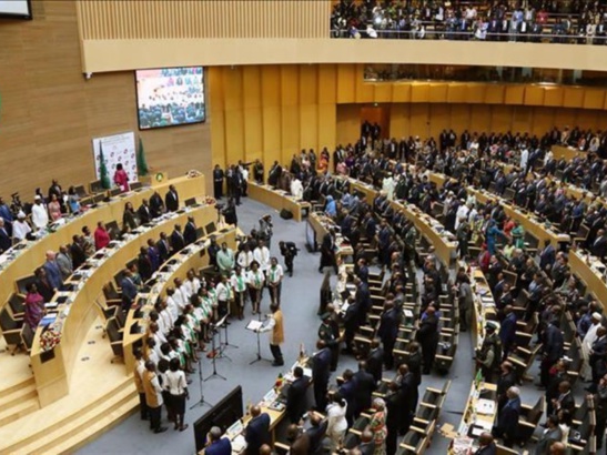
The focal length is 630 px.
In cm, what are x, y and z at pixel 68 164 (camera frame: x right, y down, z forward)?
(-658, -175, 1759)

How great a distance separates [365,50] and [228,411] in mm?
18921

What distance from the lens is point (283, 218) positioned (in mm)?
20646

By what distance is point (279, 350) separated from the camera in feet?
38.4

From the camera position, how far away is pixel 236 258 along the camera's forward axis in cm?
1462

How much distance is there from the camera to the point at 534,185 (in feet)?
64.1

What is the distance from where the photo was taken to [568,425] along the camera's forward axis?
8.98 m

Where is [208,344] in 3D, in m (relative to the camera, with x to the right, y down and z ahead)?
(-1.90, 2.32, 12.56)

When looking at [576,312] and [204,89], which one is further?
[204,89]

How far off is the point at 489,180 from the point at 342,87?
954 centimetres

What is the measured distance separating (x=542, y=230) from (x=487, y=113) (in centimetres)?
1572

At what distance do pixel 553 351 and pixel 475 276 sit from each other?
3.40 meters

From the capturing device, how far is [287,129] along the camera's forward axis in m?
27.6

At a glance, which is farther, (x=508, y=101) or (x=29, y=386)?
(x=508, y=101)

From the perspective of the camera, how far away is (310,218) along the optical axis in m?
19.0

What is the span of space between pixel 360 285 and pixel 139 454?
5.17 meters

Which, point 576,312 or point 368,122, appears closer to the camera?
point 576,312

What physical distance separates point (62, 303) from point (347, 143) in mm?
20590

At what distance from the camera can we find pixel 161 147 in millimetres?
20906

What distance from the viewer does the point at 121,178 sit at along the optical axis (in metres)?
18.8

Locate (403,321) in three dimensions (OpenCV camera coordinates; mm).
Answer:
(1990, 1871, 12717)

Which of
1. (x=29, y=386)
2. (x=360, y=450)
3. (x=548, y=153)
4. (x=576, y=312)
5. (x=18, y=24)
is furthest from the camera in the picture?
(x=548, y=153)

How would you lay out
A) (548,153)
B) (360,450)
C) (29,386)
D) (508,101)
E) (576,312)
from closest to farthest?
(360,450) < (29,386) < (576,312) < (548,153) < (508,101)
